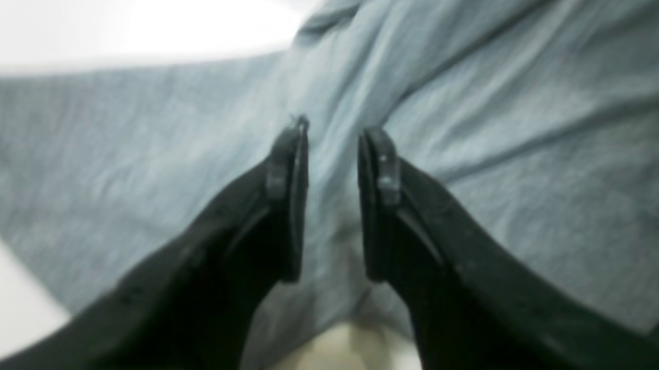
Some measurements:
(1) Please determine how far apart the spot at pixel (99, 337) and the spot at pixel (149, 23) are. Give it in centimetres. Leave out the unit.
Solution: 15.7
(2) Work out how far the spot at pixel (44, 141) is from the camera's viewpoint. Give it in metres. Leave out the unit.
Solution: 0.151
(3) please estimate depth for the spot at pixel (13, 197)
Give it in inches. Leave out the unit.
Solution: 5.9
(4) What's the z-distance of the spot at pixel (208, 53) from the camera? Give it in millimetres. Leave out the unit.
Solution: 165
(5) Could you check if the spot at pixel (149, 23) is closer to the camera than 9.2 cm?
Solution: No
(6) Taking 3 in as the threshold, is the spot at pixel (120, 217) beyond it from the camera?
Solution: Yes
